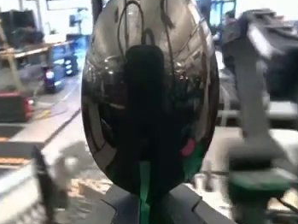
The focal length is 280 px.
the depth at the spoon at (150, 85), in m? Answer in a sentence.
The camera sees the spoon at (150, 85) at a depth of 0.070 meters.
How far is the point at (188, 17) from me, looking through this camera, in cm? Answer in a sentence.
In this image, the depth of the point at (188, 17) is roughly 7.1 centimeters.
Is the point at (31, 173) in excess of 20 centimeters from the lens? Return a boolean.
True
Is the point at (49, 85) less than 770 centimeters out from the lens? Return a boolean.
True
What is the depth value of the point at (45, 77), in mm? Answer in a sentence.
The z-distance from the camera to the point at (45, 77) is 4716 millimeters.
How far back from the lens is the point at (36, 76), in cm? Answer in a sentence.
The point at (36, 76) has a depth from the camera of 469.9 centimeters.
